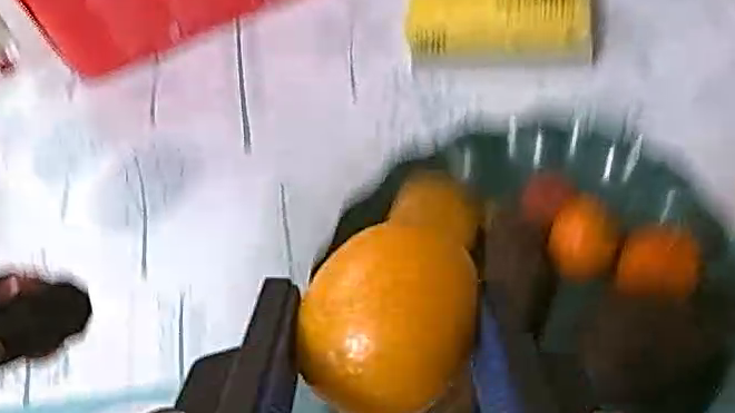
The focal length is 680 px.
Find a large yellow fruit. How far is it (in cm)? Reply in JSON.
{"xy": [384, 335], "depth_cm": 10.3}
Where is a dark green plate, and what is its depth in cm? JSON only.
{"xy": [633, 175], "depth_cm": 38.6}
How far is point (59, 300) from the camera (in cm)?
16.4
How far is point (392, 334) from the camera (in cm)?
10.3
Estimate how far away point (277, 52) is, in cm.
57.1
